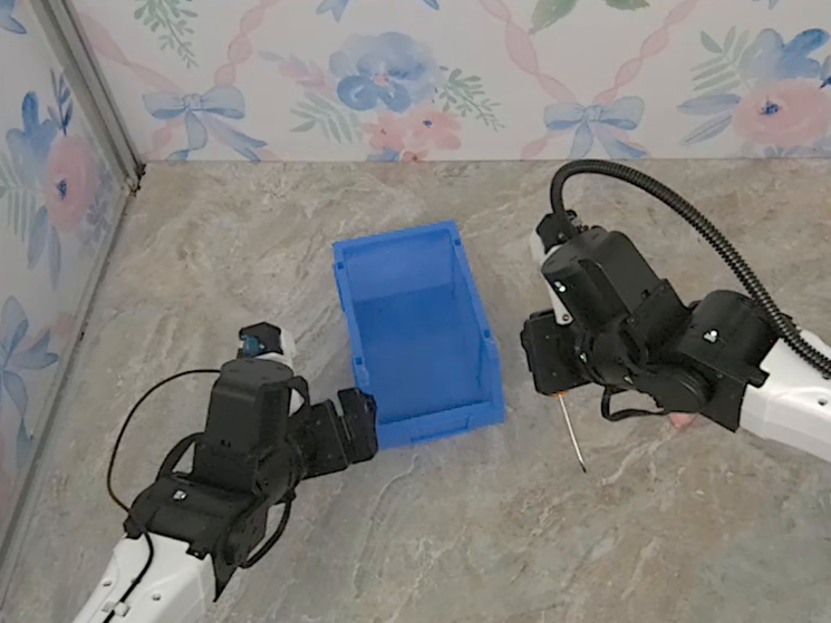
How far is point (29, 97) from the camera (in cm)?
100.9
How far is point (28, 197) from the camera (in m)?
1.01
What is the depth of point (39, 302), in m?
0.98
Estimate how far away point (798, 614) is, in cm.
83.8
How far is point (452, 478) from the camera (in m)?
0.93
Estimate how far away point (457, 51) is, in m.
1.12
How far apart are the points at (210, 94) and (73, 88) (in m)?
0.17
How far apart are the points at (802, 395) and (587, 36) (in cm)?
69.5
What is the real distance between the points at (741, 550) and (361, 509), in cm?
40.8
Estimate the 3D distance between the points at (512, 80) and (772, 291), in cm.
44.6
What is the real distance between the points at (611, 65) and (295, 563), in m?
0.73
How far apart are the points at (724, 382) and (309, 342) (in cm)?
63.2
